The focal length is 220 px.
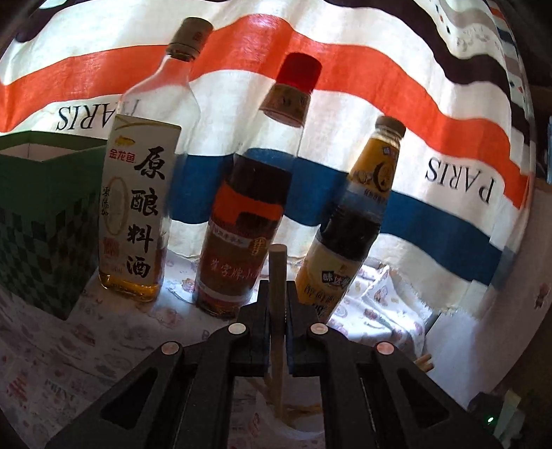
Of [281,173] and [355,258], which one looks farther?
[355,258]

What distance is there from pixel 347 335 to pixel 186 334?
0.626ft

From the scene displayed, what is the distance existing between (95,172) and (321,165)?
0.679ft

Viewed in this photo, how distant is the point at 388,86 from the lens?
0.169m

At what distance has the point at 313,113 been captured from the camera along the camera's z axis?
0.624 feet

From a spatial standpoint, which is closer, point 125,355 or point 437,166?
point 125,355

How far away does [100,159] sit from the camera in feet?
0.427

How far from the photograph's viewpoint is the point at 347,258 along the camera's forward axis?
0.195 metres

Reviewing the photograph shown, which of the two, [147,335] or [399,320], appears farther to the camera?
[399,320]

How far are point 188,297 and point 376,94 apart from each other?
0.284 m

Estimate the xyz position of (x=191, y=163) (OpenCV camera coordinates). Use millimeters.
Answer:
(-73, -53, 171)

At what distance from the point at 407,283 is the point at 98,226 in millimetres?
370

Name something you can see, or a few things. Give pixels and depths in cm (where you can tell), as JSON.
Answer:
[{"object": "green checked box", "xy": [40, 221]}, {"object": "oyster-sauce bottle", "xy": [348, 228], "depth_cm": 19.2}, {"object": "striped cloth", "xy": [380, 84], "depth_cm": 16.7}, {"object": "clear cooking-wine bottle", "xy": [141, 193]}, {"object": "red-capped dark bottle", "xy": [247, 221], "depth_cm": 17.0}]

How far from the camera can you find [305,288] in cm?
21.6

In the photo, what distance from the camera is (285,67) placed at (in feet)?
0.479

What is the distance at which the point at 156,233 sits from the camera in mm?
153

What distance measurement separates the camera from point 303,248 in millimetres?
232

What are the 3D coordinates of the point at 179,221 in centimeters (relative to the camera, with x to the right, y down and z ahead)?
(-9.2, -0.4, 19.1)
